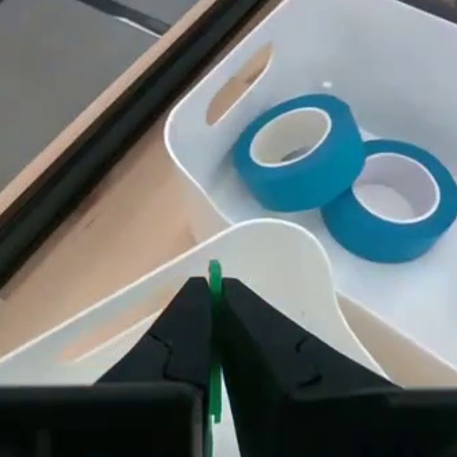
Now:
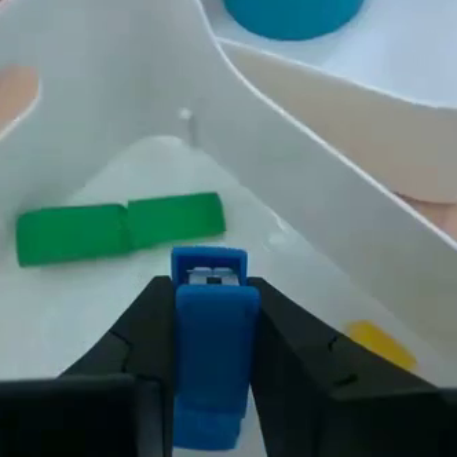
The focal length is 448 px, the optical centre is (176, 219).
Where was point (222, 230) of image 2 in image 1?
hidden
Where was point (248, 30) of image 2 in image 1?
[338, 243]
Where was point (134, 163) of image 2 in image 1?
hidden
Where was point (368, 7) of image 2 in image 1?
[436, 247]
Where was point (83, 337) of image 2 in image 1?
out of view
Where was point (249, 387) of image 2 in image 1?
on the gripper
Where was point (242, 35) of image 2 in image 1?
[333, 245]
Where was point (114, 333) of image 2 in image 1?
on the gripper
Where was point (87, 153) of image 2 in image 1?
hidden
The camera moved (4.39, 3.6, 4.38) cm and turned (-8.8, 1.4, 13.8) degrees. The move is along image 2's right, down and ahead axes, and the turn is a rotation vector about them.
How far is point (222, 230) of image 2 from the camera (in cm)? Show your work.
Match in image 1: hidden, so can't triangulate
Depth: about 15.5 cm
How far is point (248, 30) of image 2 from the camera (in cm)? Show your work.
Match in image 1: (338, 243)
Lens distortion: small
With the camera's turn undone = (338, 243) rotated by (8.8, -1.4, -13.8) degrees = (320, 137)
Disparity in y = 137 - 30 = 107 px
Pixels from centre = 137 - 219 = -82 px
Depth = (focal length * move down - pixels from centre * move ahead) / disparity = (448 * 3.6 - (-82) * 4.38) / 107 = (1612.8 - (-359.16)) / 107 = 1971.96 / 107 = 18.4 cm
